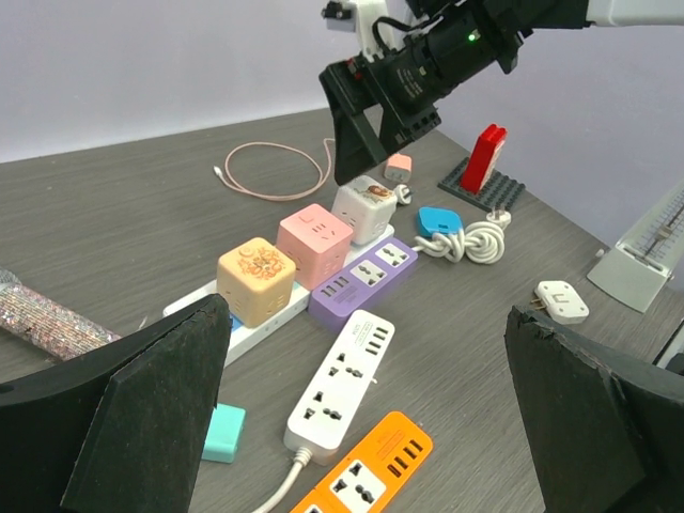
Q1. If this photo were rotated 180 degrees, which would then sit nearer the top edge, the white power strip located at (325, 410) or the pink cube socket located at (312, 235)?
A1. the white power strip

Q2. Without any mirroring error, which side of the gripper does the white power strip show up on in the camera image, right or left?
A2. left

